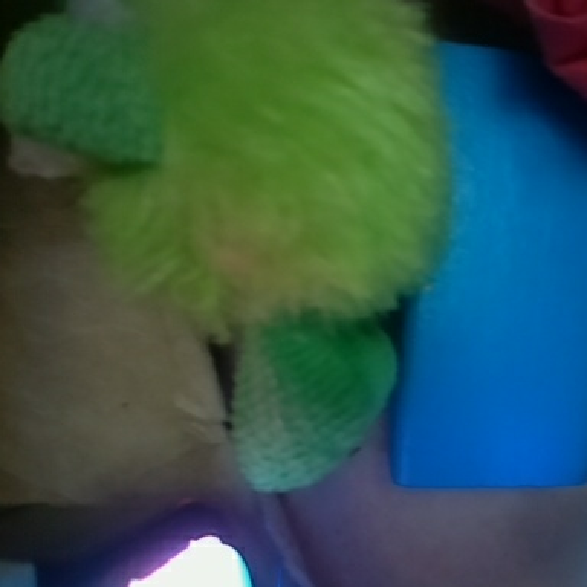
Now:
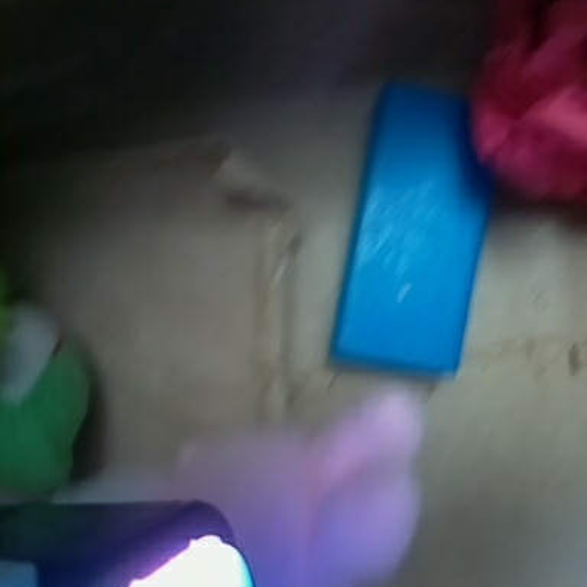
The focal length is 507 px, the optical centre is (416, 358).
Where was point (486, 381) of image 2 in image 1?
hidden
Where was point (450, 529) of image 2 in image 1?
out of view
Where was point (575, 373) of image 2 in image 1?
out of view
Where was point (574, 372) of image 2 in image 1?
out of view
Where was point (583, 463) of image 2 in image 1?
out of view
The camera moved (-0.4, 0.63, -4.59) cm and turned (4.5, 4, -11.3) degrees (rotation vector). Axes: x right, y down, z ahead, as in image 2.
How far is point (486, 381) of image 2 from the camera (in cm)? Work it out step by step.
Same point in image 1: hidden, so can't triangulate
Depth ≈ 13.8 cm
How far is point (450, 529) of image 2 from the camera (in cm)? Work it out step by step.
Same point in image 1: out of view, so can't triangulate
Depth ≈ 13.5 cm
